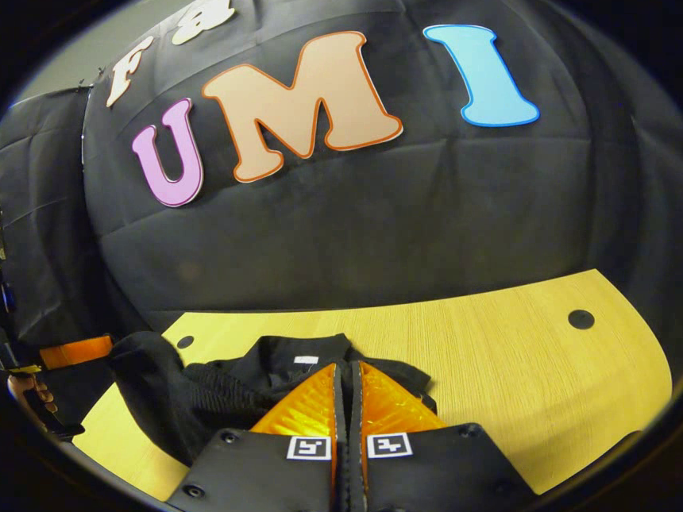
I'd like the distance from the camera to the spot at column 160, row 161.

525 mm.

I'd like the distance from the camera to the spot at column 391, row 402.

94 mm.

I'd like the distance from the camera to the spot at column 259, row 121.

446 mm.

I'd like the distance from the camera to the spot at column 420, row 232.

492 mm.

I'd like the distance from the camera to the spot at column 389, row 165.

450 mm.

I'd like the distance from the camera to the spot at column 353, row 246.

531 mm.

